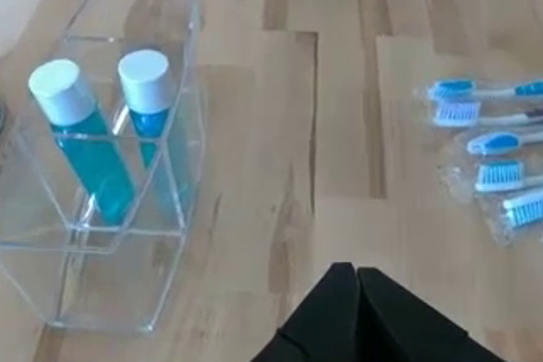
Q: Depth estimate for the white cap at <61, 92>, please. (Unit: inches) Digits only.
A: 9.2
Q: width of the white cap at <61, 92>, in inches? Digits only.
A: 0.8
